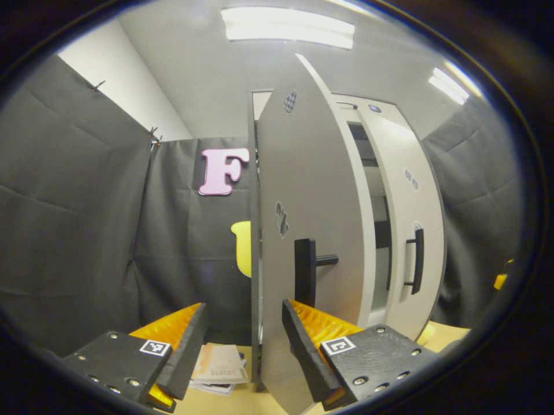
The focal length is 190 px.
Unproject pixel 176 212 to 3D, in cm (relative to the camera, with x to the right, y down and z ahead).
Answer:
(-51.3, 3.1, 84.4)

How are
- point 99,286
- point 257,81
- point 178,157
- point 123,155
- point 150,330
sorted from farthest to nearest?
point 257,81, point 178,157, point 123,155, point 99,286, point 150,330

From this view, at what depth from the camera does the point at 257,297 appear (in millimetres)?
348

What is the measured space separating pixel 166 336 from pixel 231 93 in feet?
8.62

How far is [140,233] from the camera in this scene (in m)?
0.74

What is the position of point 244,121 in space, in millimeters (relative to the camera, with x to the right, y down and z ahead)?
(-447, -1531, 2560)

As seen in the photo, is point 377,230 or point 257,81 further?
point 257,81

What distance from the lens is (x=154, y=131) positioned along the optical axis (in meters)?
1.00

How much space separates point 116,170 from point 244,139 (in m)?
0.81

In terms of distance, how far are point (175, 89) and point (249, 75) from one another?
3.148 feet

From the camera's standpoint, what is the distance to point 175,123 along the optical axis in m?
2.04

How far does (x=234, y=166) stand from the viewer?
996 millimetres

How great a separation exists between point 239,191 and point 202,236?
0.32 m

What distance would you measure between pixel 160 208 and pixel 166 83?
2.01 m

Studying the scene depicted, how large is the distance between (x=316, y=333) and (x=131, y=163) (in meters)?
1.11

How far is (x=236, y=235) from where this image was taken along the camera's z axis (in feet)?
2.77

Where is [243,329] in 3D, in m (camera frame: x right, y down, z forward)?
(-0.129, 0.682, 0.708)

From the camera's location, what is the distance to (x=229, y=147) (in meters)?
1.08

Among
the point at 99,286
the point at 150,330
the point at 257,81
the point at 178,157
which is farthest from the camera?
the point at 257,81

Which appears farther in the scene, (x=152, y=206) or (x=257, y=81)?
(x=257, y=81)

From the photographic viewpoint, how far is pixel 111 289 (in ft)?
1.56

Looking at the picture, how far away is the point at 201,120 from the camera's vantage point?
2387 mm

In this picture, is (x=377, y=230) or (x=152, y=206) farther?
(x=152, y=206)
